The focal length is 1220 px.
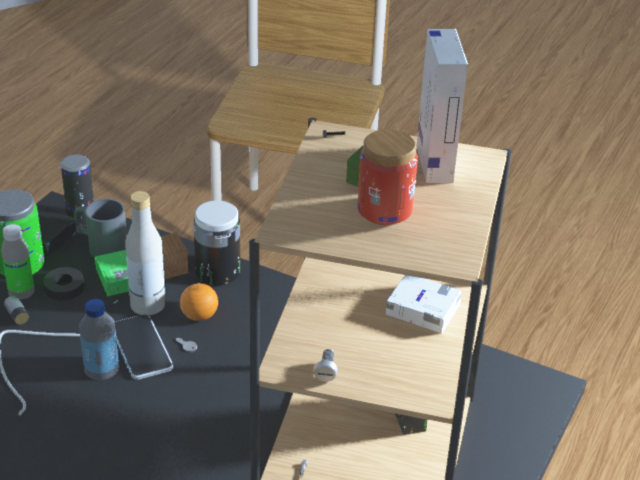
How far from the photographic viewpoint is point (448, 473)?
1.647 m

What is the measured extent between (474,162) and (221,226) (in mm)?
588

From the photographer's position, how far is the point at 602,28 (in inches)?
193.67

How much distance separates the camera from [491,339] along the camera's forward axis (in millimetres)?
3424

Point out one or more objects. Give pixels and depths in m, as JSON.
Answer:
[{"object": "phone", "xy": [142, 347], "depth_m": 2.028}, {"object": "box", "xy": [441, 105], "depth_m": 1.532}]

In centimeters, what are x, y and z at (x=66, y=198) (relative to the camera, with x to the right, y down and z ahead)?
(-47.0, -7.7, 226.0)

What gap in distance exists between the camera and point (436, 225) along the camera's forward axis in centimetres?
153.3

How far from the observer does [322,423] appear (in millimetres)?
1901

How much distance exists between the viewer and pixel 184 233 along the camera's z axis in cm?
376.5

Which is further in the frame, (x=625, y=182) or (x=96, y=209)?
(x=625, y=182)

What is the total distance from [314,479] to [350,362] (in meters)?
0.239

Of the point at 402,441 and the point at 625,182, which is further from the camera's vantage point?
the point at 625,182

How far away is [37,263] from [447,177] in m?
0.890

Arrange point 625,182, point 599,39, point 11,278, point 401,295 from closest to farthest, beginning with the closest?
point 401,295
point 11,278
point 625,182
point 599,39

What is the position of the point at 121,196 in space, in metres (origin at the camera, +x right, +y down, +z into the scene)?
(-0.637, -0.140, 3.909)

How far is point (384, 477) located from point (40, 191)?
2378 millimetres

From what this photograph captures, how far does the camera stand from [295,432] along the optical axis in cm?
188.5

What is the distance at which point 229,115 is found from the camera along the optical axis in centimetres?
345.1
